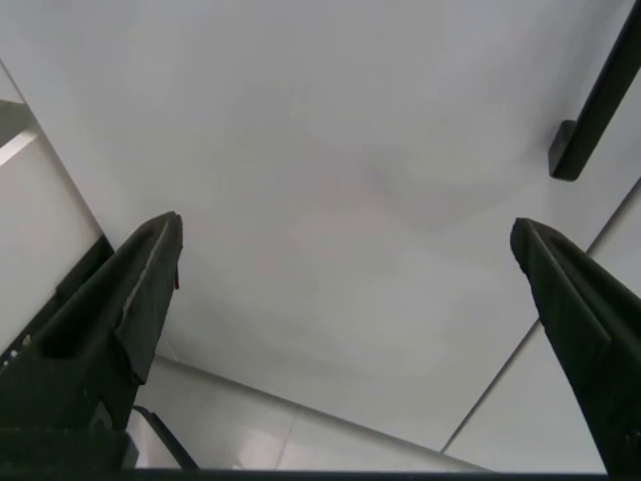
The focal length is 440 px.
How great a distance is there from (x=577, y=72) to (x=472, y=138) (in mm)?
56

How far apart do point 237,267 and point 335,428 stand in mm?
407

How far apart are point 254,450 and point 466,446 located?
1.063ft

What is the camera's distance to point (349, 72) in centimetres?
22.8

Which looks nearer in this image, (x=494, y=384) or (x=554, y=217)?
(x=554, y=217)

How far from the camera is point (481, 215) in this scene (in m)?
0.271

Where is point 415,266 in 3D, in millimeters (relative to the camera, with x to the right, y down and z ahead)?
(71, 19, 325)

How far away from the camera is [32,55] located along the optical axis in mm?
290

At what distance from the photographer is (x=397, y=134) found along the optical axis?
0.247m

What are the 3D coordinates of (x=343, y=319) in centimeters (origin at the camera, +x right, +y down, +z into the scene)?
(2.2, 7.5, 41.5)

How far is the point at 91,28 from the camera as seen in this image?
25.7cm

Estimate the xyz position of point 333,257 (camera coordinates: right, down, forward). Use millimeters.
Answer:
(10, 13, 349)

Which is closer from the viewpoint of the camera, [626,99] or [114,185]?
[626,99]

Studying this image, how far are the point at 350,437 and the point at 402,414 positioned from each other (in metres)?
0.184

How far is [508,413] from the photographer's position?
0.445 metres

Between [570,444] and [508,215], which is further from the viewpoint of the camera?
[570,444]

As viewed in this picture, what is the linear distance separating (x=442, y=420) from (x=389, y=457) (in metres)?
0.199

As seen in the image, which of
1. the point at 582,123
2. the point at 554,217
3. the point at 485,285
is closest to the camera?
the point at 582,123

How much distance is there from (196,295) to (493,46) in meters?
0.391

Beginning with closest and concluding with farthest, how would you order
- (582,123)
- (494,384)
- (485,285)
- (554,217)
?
(582,123)
(554,217)
(485,285)
(494,384)

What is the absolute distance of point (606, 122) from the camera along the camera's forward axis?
7.33 inches

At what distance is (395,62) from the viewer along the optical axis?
0.216 meters

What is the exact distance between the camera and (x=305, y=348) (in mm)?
489
